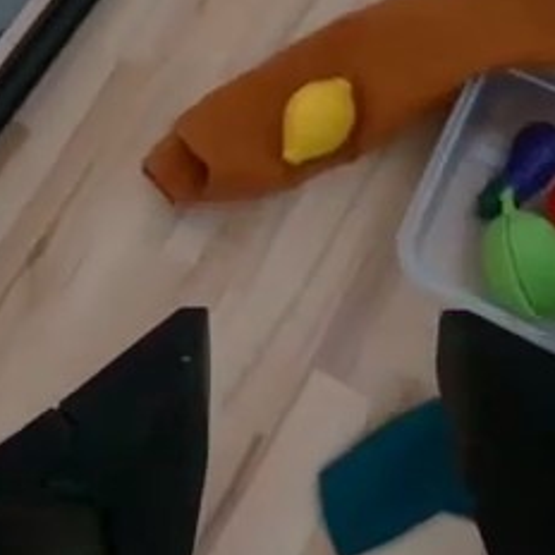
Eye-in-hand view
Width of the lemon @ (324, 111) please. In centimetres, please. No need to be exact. about 5 cm
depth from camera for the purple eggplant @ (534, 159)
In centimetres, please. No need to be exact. about 49 cm
